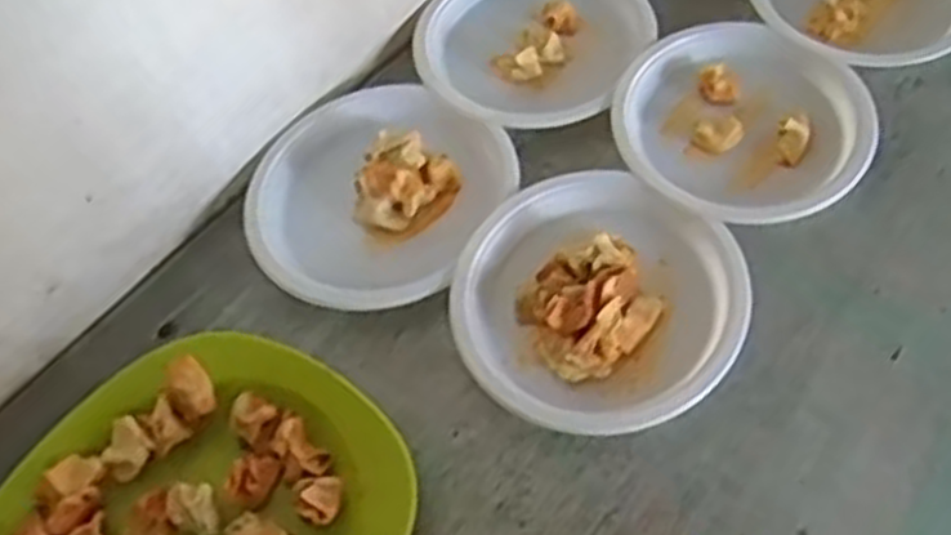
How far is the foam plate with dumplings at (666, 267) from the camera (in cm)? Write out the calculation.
Edges: (448, 302), (753, 302)
True span ≈ 21.5 cm
Apparent span = 753 − 448 = 305 px
Focal length ≈ 1020 px
Depth = focal length × true span / apparent span = 1020 × 21.5 / 305 = 71.9 cm
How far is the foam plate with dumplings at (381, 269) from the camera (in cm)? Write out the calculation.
Edges: (246, 188), (520, 186)
True span ≈ 21.1 cm
Apparent span = √((520 − 246)² + (188 − 186)²) = 274 px
Depth = focal length × true span / apparent span = 1020 × 21.1 / 274 = 78.5 cm
